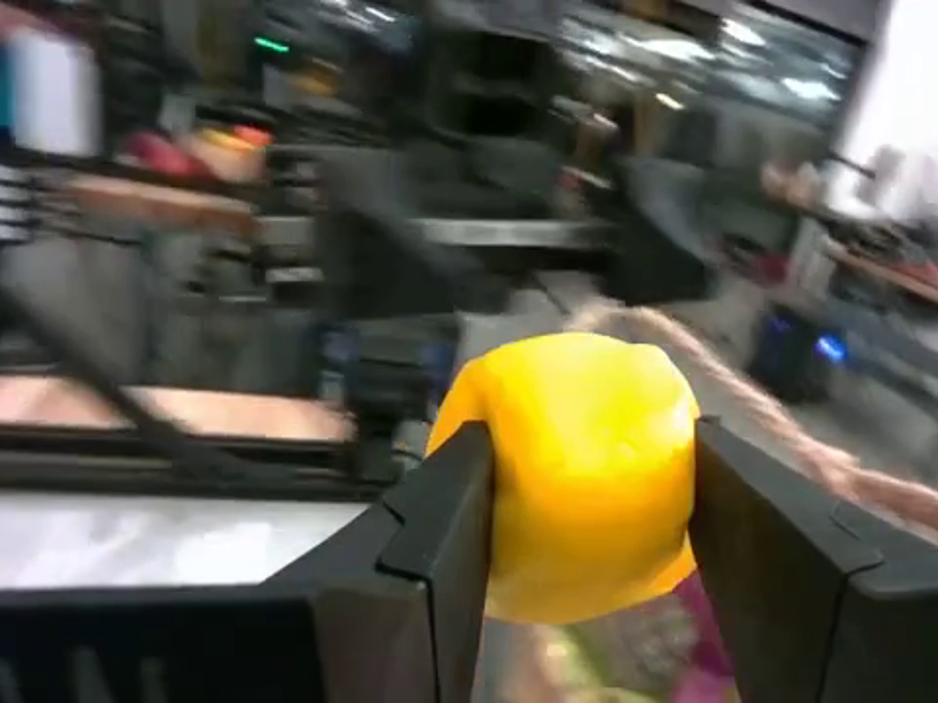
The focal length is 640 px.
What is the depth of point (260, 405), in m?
0.70
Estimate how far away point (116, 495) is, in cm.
52.3
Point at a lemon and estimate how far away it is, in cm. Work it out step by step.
Pixel: (579, 397)
Edges: (533, 338), (623, 607)
Size in pixels = √((623 - 533)² + (607 - 338)²) = 284 px
True size ≈ 4.7 cm
Distance from the camera = focal length × true size / size in pixels = 640 × 4.7 / 284 = 10.6 cm
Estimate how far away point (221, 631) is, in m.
0.03
